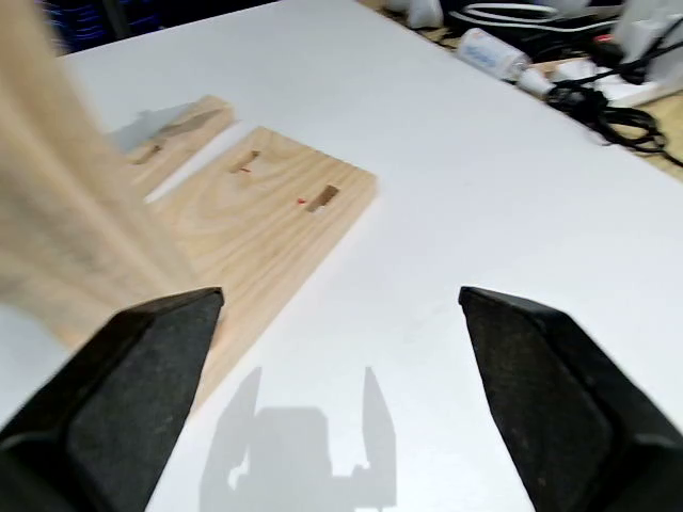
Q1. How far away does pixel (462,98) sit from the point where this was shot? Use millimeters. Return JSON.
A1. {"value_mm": 402}

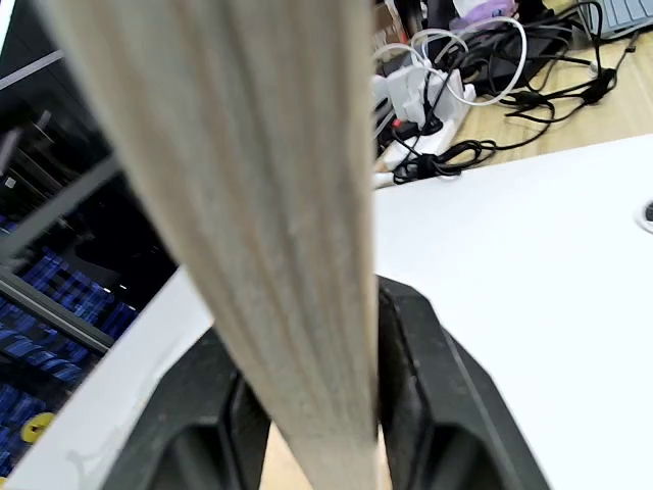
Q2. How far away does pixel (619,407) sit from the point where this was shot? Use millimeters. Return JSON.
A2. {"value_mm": 183}

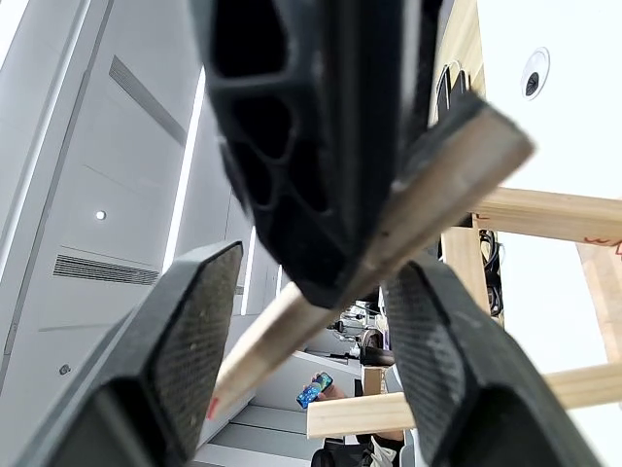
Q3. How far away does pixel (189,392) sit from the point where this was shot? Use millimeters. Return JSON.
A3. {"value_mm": 62}

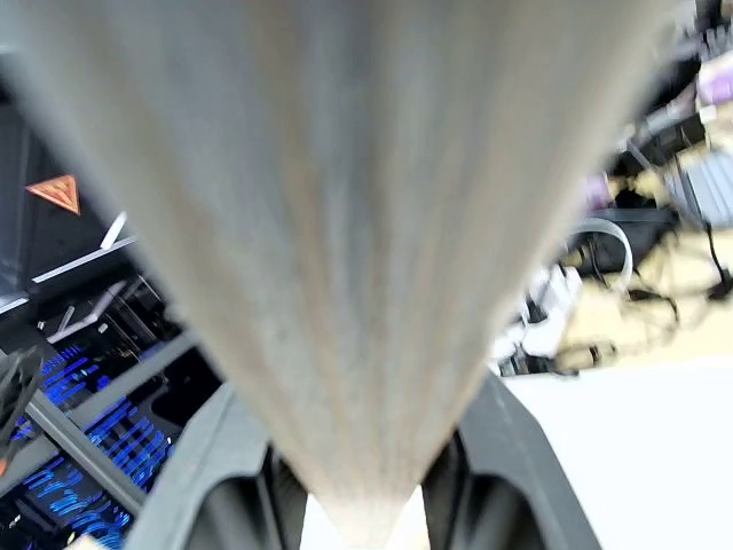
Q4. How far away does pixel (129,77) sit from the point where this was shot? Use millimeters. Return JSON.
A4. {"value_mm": 38}

